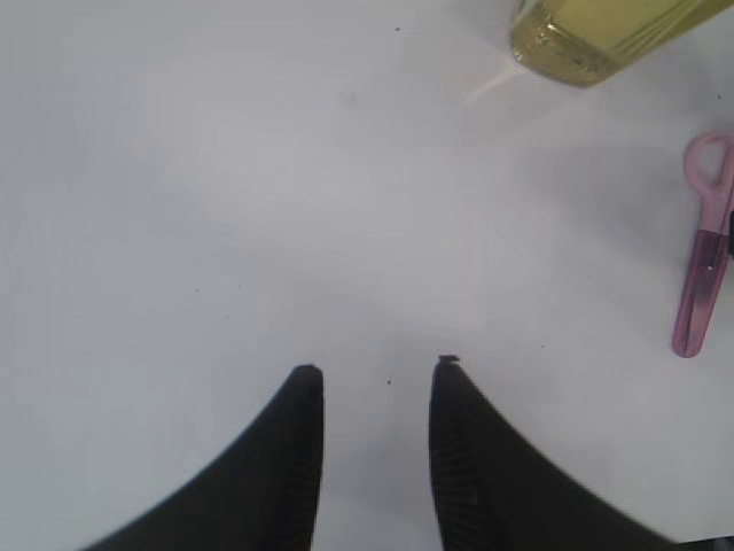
Prompt: How far forward along the approach axis does the yellow bottle near (595, 35) sit relative to the gripper's fingertips? (in m) Roughly is fine. Tell me briefly.
Response: The yellow bottle near (595, 35) is 0.18 metres ahead.

Prompt: Which direction, left or right, aligns the end effector with the yellow bottle near (595, 35)? Tell me briefly.
Response: The answer is right.

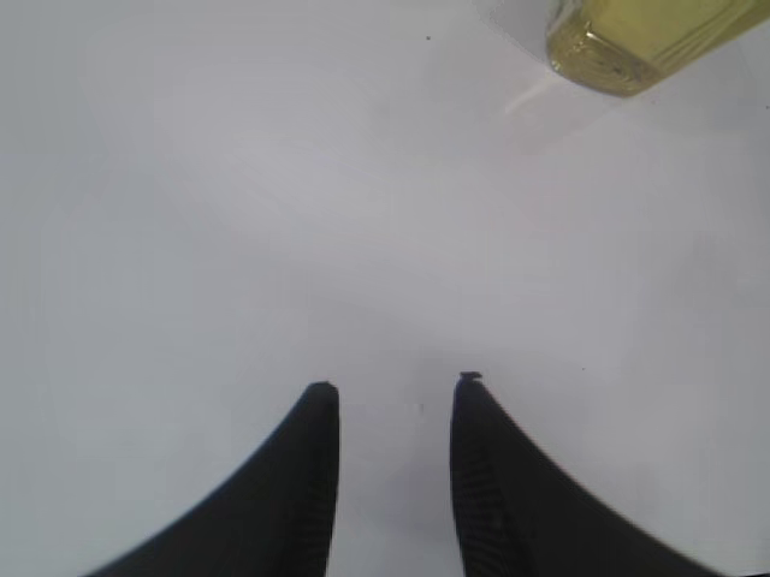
Prompt: How far forward along the approach axis does the bottle near (645, 42) sit relative to the gripper's fingertips? (in m) Roughly is fine. Tell me briefly.
Response: The bottle near (645, 42) is 0.17 metres ahead.

Prompt: Which direction, left or right, aligns the end effector with the bottle near (645, 42)? Tell me briefly.
Response: The answer is right.

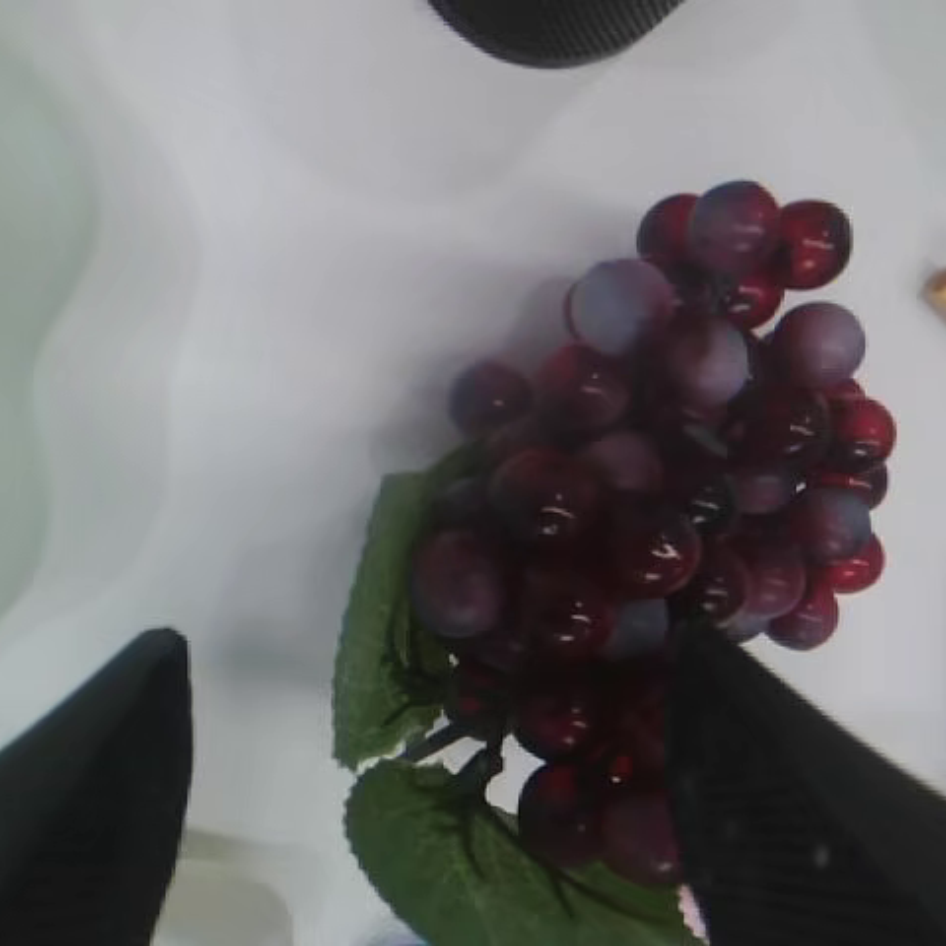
Prompt: How far forward along the approach axis does the leaves near (391, 690) sit relative to the gripper's fingertips? (in m) Roughly is fine. Tell me briefly.
Response: The leaves near (391, 690) are 0.05 metres ahead.

